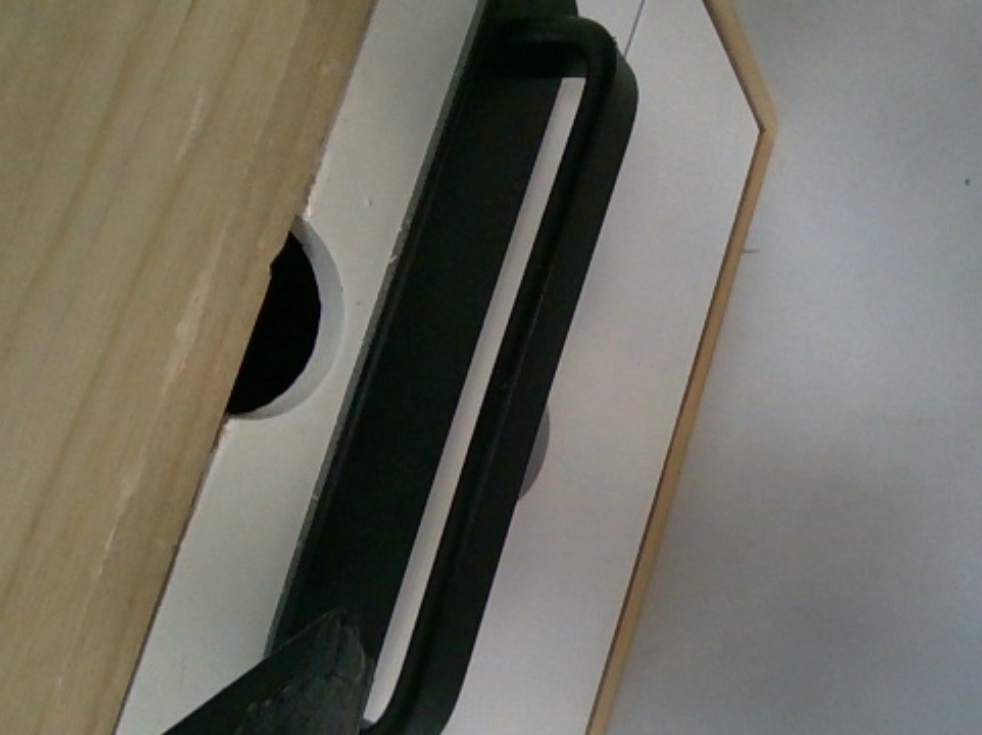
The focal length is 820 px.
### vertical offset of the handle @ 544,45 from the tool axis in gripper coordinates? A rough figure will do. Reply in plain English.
The up/down offset of the handle @ 544,45 from the tool axis, in the tool frame, is 0.06 meters up.

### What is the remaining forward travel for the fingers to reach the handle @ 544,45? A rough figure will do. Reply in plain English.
Projected onto the approach axis, the distance from the fingertips to the handle @ 544,45 comes to 0.12 meters.

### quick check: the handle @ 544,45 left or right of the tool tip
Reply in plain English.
To center on the handle @ 544,45, the arm must translate left.

